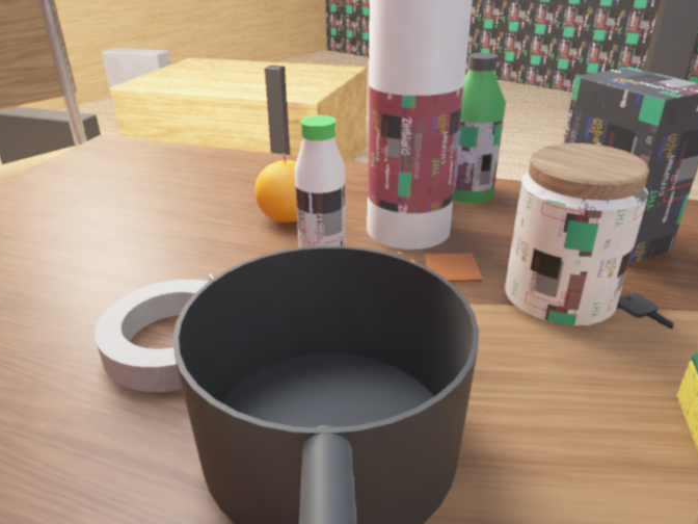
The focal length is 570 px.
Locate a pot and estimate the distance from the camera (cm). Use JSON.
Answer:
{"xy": [327, 370], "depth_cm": 42.4}

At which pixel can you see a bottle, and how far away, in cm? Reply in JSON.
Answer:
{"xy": [479, 131], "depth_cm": 63.7}

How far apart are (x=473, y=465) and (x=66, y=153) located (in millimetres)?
759

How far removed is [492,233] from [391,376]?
0.258m

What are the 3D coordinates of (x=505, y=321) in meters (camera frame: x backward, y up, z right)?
(-0.482, -0.049, 0.128)

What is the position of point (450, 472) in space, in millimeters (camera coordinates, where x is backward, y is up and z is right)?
(-327, -118, 57)

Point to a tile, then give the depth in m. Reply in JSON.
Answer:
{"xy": [454, 266], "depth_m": 0.553}

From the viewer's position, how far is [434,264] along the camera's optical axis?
0.557 metres

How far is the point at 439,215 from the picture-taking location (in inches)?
22.79

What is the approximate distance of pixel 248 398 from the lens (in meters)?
0.398

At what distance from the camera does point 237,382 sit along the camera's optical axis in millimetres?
408

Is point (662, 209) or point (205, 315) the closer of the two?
point (205, 315)

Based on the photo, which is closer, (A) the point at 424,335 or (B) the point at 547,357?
(A) the point at 424,335

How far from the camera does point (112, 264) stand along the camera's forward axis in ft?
1.852

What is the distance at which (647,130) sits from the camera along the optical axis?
1.631 feet

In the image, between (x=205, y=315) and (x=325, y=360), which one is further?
(x=325, y=360)

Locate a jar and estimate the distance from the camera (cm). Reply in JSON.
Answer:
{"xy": [575, 232], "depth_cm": 42.9}

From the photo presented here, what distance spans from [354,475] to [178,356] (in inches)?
4.29

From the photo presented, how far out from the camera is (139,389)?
0.410 m

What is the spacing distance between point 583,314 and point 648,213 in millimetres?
143

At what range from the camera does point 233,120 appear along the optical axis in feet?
7.031
